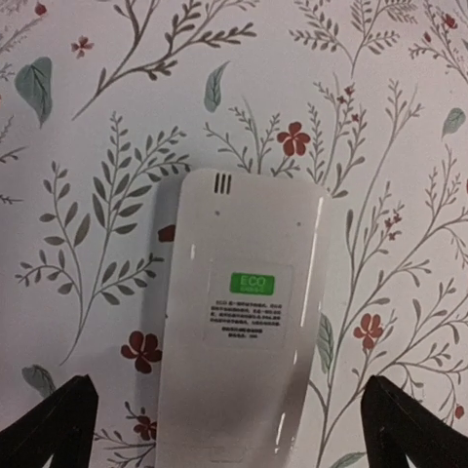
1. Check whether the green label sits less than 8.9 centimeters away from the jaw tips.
yes
